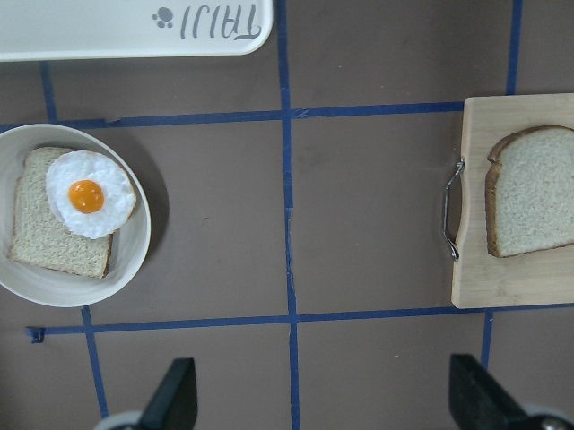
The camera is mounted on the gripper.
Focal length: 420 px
end effector aim correction toward the bread near [529, 190] ... 24.0 cm right, 5.3 cm up.
the bread near [529, 190] approach depth from fingertips ... 28.5 cm.
